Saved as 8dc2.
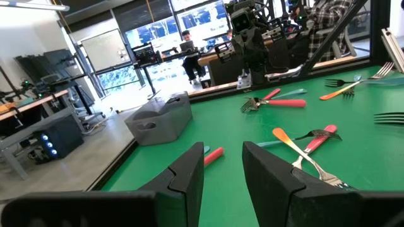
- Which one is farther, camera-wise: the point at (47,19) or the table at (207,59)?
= point at (47,19)
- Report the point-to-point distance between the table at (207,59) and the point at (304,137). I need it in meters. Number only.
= 1.65
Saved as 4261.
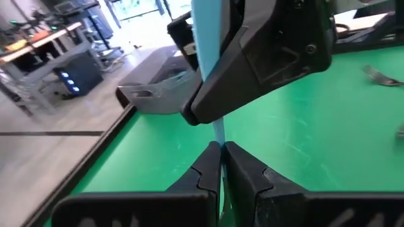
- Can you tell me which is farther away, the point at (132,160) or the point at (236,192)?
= point at (132,160)
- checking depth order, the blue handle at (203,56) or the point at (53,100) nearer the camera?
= blue handle at (203,56)
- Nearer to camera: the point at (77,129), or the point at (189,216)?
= point at (189,216)
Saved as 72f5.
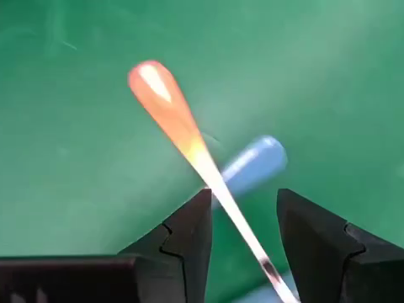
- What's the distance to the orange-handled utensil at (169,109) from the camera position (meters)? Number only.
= 0.14
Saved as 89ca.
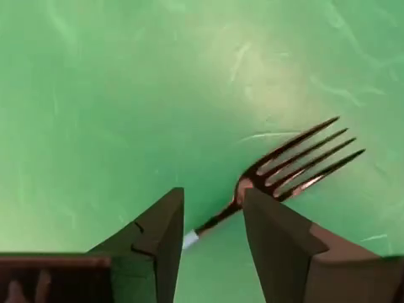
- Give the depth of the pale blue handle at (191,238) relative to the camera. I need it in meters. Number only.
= 0.14
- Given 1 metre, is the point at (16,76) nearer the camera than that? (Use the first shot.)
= no
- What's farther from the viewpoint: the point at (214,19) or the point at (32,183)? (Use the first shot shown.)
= point at (214,19)
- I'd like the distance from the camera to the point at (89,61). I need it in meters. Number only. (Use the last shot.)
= 0.15
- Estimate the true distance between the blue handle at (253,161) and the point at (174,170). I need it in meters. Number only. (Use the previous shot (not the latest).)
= 0.04
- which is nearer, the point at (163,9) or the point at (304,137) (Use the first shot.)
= point at (304,137)
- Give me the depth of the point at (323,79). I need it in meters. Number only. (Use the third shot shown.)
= 0.14
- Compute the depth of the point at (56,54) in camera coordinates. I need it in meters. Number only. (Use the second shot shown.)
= 3.03
